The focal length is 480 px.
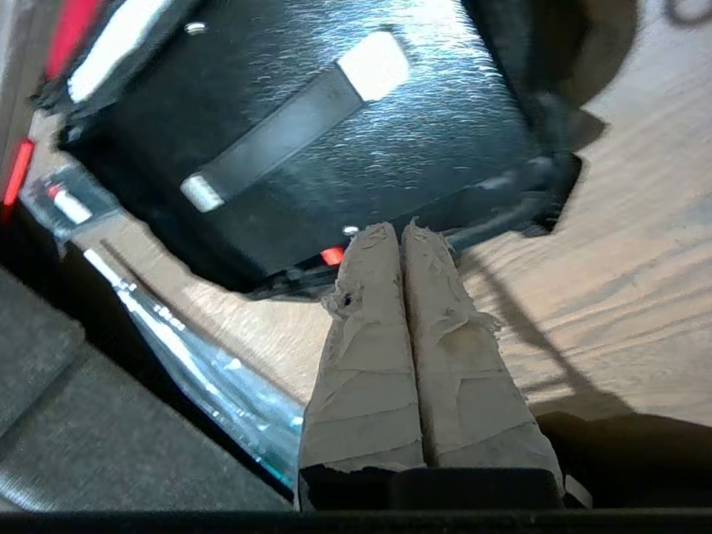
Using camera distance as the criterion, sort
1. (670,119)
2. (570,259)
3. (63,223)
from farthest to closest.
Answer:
1. (63,223)
2. (570,259)
3. (670,119)

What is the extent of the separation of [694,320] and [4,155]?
80.6 cm

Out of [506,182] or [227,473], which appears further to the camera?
[227,473]

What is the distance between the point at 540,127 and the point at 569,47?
142 mm

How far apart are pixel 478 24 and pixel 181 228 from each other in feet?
0.87

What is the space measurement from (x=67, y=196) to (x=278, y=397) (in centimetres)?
43.6

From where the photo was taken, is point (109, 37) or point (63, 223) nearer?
point (109, 37)

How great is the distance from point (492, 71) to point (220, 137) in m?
0.18

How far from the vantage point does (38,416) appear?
0.66 metres

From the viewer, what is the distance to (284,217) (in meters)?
0.34

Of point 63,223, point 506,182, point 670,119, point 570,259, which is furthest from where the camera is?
point 63,223

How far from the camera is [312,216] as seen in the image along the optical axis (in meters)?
0.32

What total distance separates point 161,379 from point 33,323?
21.1cm

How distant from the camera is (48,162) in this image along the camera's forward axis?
2.184 ft

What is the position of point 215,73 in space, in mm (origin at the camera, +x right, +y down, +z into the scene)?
(-84, -115, 284)

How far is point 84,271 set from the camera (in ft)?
2.52

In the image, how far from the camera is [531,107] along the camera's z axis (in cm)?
22.6

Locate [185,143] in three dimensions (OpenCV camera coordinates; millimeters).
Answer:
(-118, -85, 329)

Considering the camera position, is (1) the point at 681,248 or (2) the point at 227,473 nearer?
(1) the point at 681,248

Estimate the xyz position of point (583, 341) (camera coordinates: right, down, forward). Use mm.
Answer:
(227, 75, 475)

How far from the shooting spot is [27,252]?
746mm

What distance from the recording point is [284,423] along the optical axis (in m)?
0.78

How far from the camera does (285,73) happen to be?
10.43 inches
